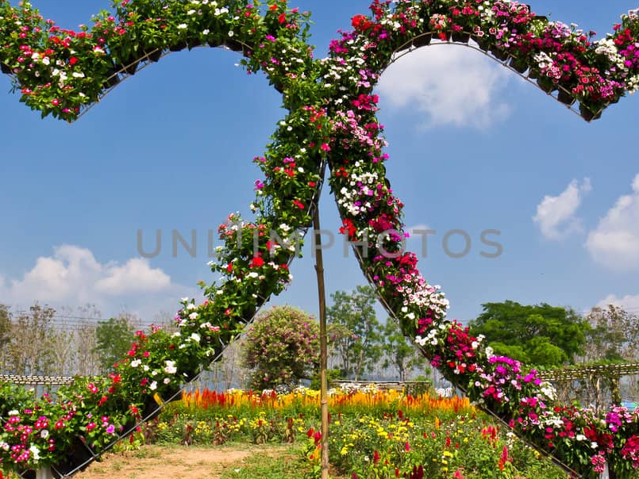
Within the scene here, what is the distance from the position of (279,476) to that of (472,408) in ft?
14.9

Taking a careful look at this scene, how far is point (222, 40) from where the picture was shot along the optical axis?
674 cm

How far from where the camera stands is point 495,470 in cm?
797

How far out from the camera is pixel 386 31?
6878 mm

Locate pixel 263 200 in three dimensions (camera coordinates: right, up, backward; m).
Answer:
(-0.47, 0.32, -6.38)

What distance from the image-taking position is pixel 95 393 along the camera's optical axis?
6192mm

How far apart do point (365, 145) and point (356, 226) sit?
70 cm

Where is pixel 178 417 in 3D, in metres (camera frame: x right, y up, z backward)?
(-2.18, -2.74, -11.83)

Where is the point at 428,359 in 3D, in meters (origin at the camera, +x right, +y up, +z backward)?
(0.93, -1.03, -6.56)

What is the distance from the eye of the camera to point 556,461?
6.40 metres

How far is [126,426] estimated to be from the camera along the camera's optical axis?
6166mm

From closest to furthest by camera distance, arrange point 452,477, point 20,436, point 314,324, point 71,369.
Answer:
point 20,436
point 452,477
point 314,324
point 71,369

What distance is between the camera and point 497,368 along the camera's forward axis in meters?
6.39

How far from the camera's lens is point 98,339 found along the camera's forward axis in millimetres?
30154

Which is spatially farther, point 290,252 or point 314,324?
point 314,324

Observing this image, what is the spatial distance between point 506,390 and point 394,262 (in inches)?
55.7

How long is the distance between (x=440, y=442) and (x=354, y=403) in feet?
11.4

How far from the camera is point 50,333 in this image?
100ft

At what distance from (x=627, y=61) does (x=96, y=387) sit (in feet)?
17.6

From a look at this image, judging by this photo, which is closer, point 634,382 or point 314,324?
point 634,382

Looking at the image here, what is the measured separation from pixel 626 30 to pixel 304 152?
124 inches

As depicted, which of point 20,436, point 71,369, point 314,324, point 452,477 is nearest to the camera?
point 20,436

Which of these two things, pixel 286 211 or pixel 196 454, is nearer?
pixel 286 211
